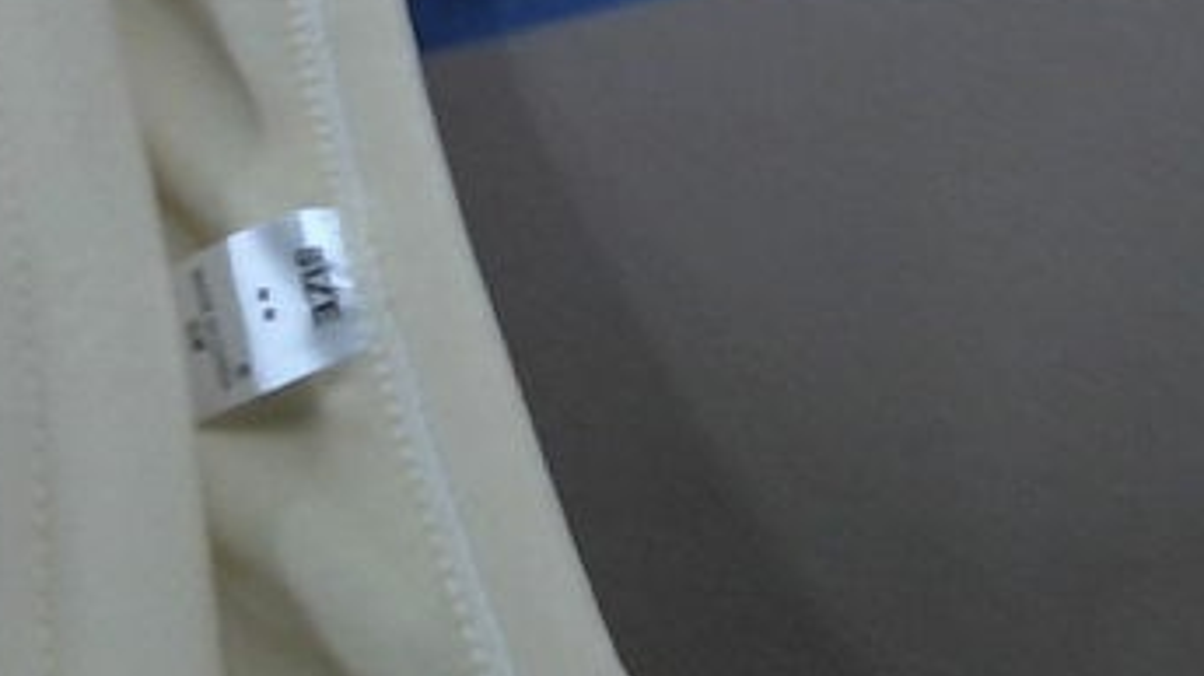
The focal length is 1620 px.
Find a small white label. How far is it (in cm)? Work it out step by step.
Position in the image: (271, 309)
Edges: (187, 337), (352, 279)
Span in the image = sqrt((352 - 187)^2 + (337 - 279)^2) = 175 px
Real span ≈ 2.1 cm
Depth = focal length * real span / span in the image = 1620 * 2.1 / 175 = 19.4 cm
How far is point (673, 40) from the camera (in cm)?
21.7
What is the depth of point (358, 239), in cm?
18.6
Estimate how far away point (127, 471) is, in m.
0.177
